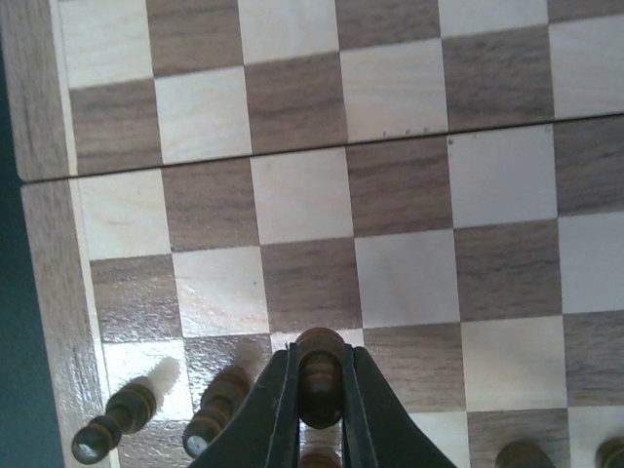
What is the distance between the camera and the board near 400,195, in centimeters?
11.8
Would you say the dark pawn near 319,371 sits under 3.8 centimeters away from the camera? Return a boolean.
false
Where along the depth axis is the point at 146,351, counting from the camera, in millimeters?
132
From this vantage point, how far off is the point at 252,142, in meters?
0.122
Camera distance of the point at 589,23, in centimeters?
10.9
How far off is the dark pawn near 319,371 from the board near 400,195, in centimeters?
6.2
